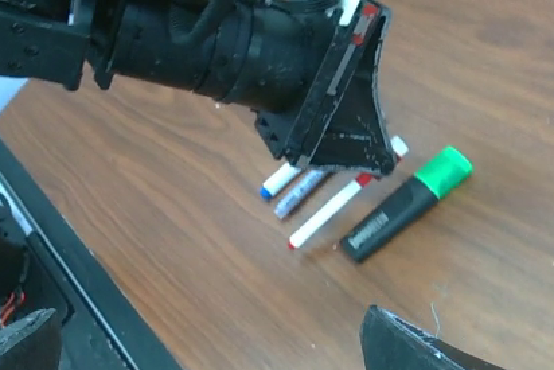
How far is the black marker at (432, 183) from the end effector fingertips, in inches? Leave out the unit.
11.2

